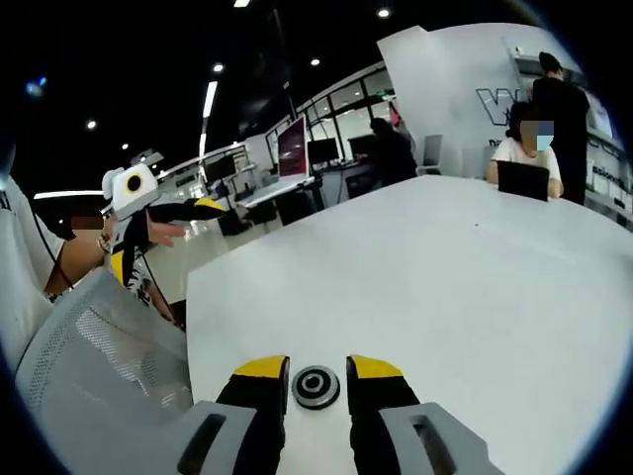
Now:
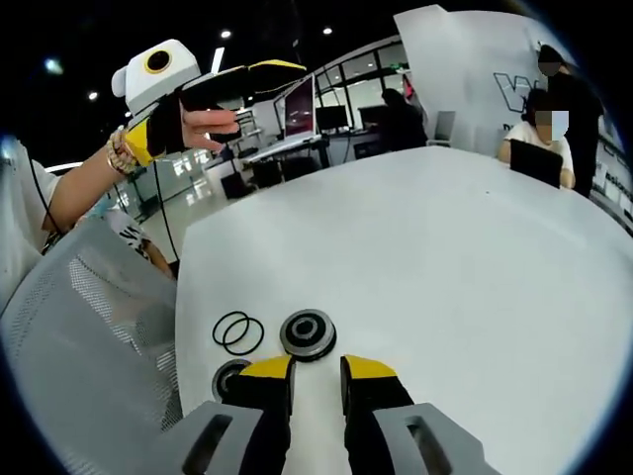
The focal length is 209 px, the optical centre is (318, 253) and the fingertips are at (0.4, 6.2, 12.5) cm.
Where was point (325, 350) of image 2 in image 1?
[331, 399]
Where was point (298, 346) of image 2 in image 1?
[307, 398]
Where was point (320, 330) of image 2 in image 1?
[326, 384]
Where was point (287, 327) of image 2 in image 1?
[297, 381]
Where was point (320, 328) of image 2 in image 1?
[326, 382]
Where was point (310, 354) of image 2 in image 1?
[317, 404]
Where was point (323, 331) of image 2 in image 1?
[329, 384]
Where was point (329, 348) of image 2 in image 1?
[335, 397]
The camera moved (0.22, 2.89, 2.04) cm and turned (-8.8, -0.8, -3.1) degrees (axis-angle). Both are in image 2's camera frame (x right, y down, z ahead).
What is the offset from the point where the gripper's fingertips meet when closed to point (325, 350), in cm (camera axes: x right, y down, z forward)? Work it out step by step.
Same point in image 1: (331, 399)
Lens distortion: too large to triangulate
Estimated depth ≈ 13.9 cm
Right of the camera ≈ 0.5 cm
Down from the camera ≈ 7.0 cm
Offset = (right, down, depth) - fingertips = (0.5, 7.0, 13.9) - (0.4, 6.2, 12.5) = (0.1, 0.8, 1.4) cm
Would closing now pinch that exact spot? maybe
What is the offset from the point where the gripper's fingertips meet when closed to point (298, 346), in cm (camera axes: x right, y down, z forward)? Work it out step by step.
Same point in image 1: (307, 398)
Lens distortion: too large to triangulate
Estimated depth ≈ 14.0 cm
Right of the camera ≈ -1.5 cm
Down from the camera ≈ 6.8 cm
Offset = (right, down, depth) - fingertips = (-1.5, 6.8, 14.0) - (0.4, 6.2, 12.5) = (-1.9, 0.6, 1.5) cm
Would closing now pinch that exact spot? maybe
